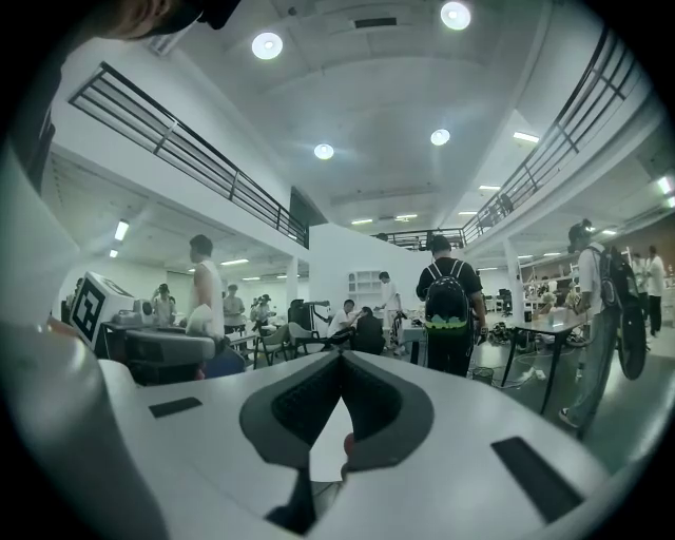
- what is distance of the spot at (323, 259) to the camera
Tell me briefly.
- The depth of the spot at (323, 259) is 5309 mm.
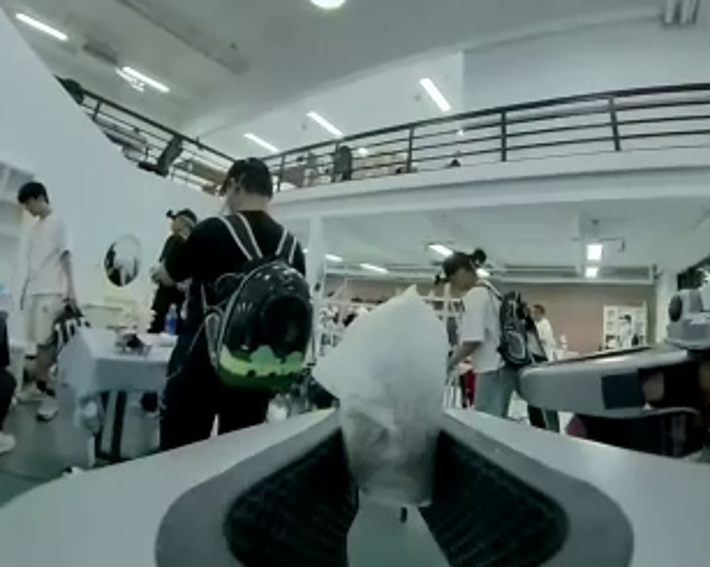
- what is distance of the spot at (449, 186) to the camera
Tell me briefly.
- The depth of the spot at (449, 186) is 4285 mm.
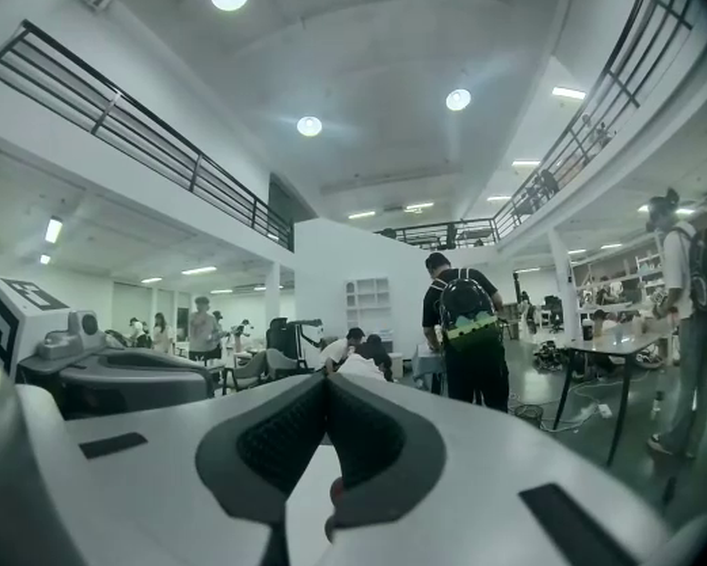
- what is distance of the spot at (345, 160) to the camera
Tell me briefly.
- The depth of the spot at (345, 160) is 5859 mm.
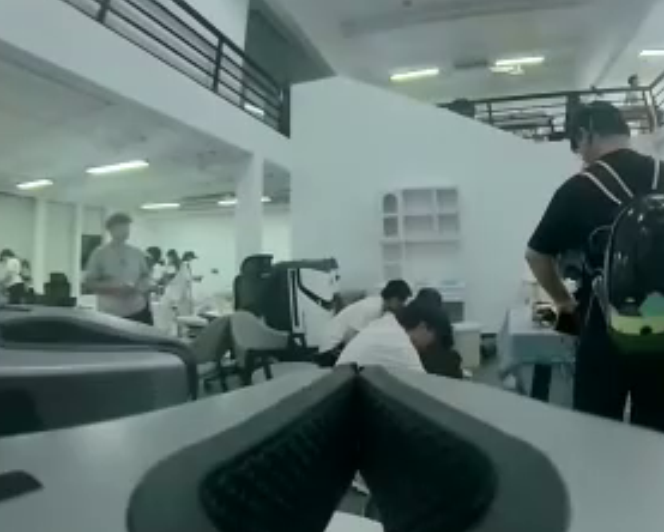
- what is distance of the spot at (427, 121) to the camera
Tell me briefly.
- The depth of the spot at (427, 121) is 4421 mm.
